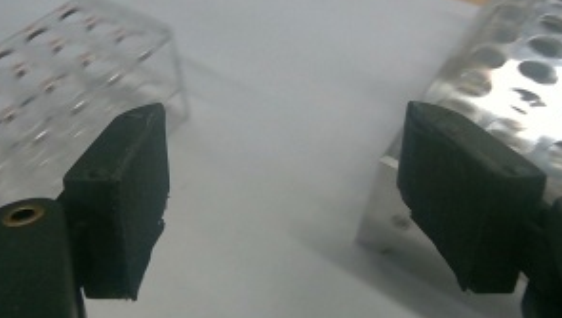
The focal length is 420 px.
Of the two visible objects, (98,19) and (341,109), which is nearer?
(98,19)

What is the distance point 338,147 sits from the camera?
26.5 centimetres

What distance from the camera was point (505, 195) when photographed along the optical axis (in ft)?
0.237

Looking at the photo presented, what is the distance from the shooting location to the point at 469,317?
0.204 metres

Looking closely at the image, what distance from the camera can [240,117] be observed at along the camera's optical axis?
0.280m

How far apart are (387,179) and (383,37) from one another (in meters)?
0.195

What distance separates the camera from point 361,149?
0.264 metres

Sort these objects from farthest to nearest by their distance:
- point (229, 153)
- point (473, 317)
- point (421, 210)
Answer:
1. point (229, 153)
2. point (473, 317)
3. point (421, 210)

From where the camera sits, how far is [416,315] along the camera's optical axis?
204mm

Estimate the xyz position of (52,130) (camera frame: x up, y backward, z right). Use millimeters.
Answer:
(13, -184, -105)

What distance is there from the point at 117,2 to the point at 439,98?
30.5 cm

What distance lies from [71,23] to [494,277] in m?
0.242

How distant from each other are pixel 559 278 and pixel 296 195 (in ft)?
0.588

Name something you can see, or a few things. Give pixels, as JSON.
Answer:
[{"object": "clear rack", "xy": [42, 88]}]

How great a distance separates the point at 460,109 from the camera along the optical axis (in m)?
0.186

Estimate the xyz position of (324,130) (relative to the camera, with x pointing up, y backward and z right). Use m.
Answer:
(0.019, -0.274, 0.028)

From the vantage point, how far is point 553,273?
68 millimetres

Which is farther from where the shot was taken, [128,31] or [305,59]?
[305,59]
